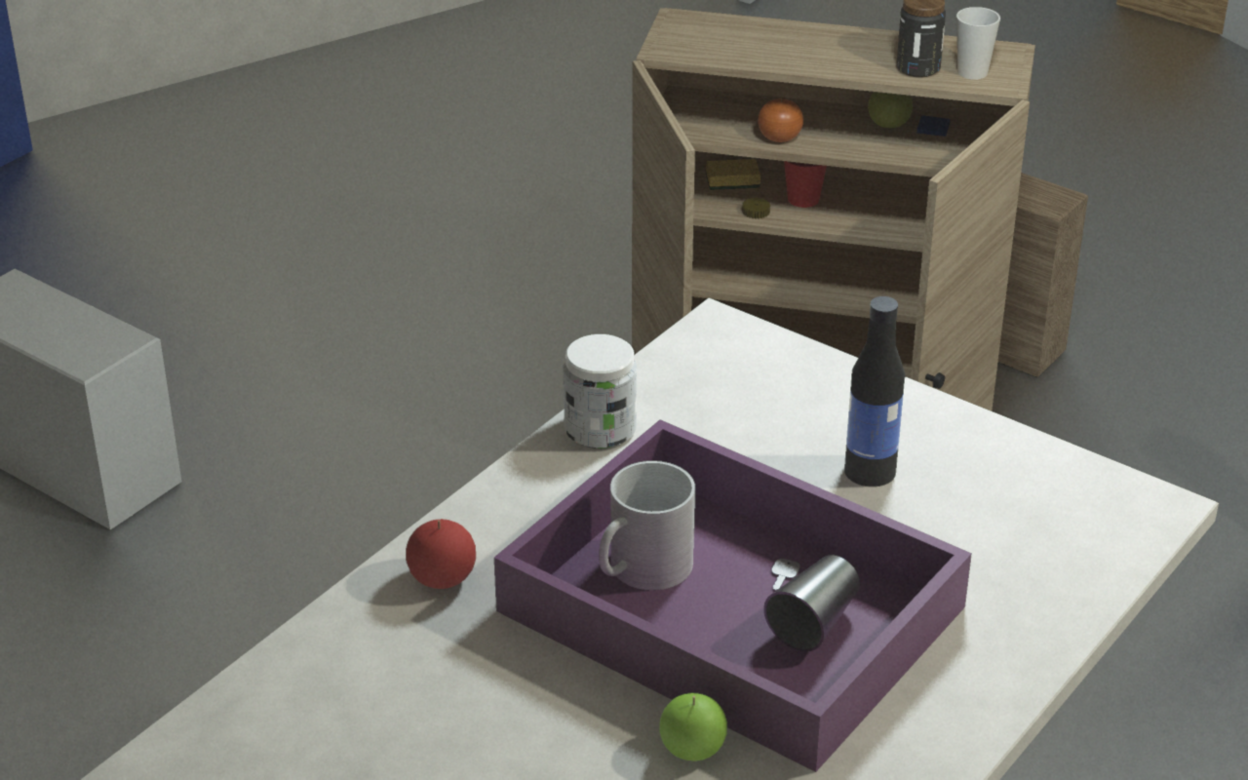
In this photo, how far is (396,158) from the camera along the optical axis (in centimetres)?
489.2

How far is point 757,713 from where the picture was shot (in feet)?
6.96

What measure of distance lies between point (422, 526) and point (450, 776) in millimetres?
315

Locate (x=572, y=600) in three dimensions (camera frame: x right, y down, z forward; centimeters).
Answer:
(-5.2, 21.5, 221.3)

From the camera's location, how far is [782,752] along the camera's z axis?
2128 mm

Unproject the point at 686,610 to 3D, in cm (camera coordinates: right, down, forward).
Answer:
(6.7, 23.5, 229.9)

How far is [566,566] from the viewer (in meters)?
2.36

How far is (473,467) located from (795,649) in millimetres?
1780

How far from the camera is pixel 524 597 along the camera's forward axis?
2.26 m

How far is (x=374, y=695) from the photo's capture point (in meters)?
2.20

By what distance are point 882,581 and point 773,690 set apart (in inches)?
11.36

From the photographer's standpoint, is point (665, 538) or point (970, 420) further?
point (970, 420)

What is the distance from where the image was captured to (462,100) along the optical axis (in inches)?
201.32

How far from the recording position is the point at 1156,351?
4269mm

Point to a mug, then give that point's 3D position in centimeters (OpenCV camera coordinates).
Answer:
(650, 526), at (2.8, 14.3, 227.4)

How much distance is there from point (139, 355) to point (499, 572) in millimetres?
1630

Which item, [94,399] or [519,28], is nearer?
[94,399]

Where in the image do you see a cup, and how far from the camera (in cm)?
(811, 603), 220.6 cm

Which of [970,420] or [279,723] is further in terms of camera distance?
[970,420]
